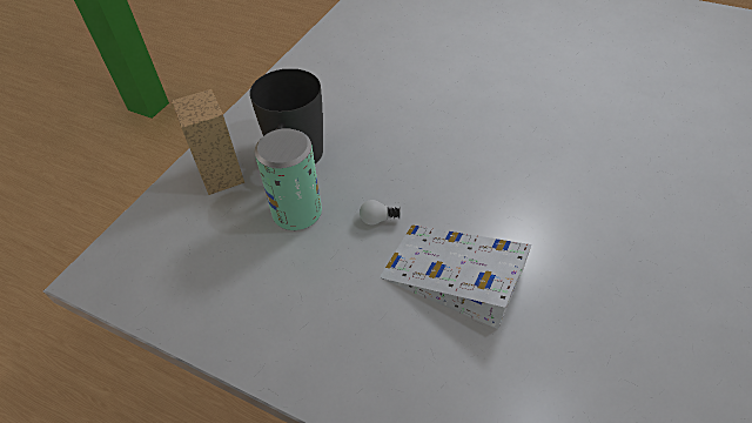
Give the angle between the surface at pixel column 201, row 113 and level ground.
About 0 deg.

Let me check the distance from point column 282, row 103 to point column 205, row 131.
About 14cm.

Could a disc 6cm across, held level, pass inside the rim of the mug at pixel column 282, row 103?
Yes.

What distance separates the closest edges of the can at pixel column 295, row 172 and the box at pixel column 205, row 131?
About 6cm.

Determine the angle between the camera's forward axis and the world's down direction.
About 40 deg.

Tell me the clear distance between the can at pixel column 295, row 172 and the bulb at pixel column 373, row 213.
About 5cm.

